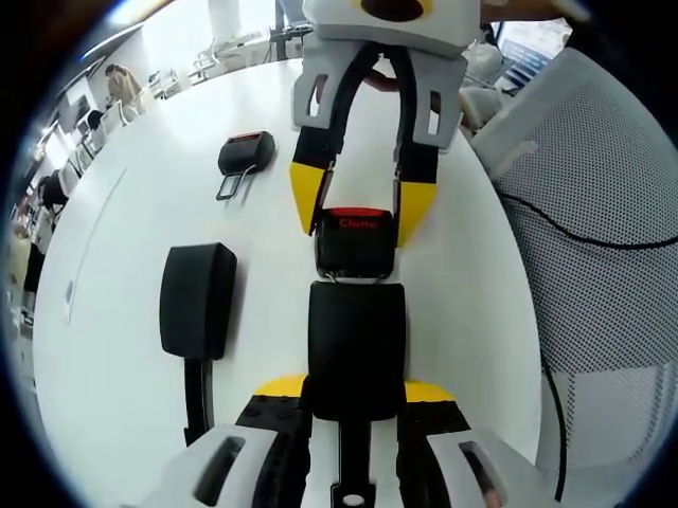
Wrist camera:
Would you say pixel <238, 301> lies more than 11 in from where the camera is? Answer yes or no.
No.
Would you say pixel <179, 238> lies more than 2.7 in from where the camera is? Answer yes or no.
Yes.
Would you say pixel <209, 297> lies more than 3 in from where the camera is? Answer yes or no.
Yes.
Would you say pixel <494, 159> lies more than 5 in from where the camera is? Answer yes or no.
Yes.
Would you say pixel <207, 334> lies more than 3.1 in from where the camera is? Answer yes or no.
Yes.
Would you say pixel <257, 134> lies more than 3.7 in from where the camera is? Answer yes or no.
Yes.
